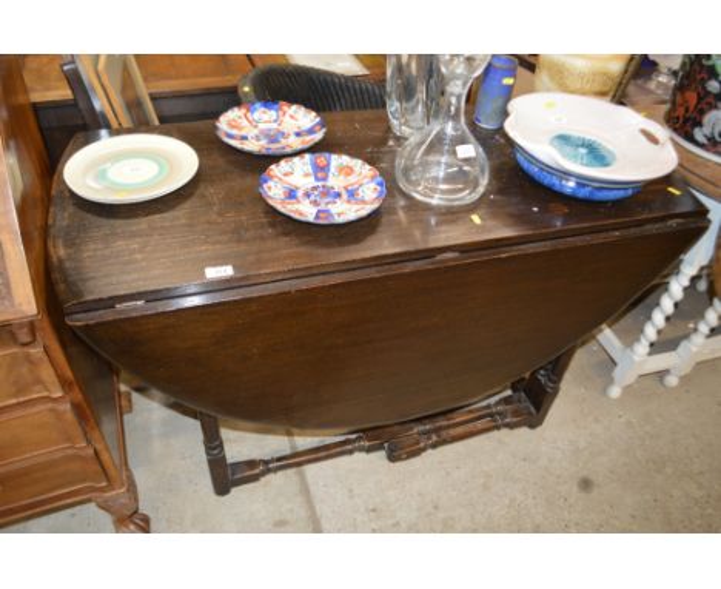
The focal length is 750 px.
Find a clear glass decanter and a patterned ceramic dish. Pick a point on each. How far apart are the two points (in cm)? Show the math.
Clear glass decanter: pixel (447, 144), depth ≈ 130.4 cm
Patterned ceramic dish: pixel (590, 137), depth ≈ 137.1 cm
Difference across the image ≈ 27.2 cm
Depth difference = 137.1 − 130.4 = 6.7 cm
Total distance = √(difference across the image² + depth difference²) = √(27.2² + 6.7²) = 28.0 cm
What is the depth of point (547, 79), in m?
1.523
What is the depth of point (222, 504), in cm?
160.5
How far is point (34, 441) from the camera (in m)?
1.222
